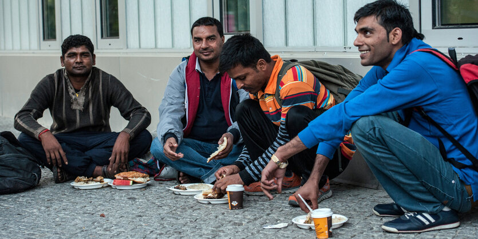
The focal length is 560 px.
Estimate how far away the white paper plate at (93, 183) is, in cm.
471.5
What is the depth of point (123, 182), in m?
4.652
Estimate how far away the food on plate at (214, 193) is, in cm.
402.0
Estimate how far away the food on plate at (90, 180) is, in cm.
482.0
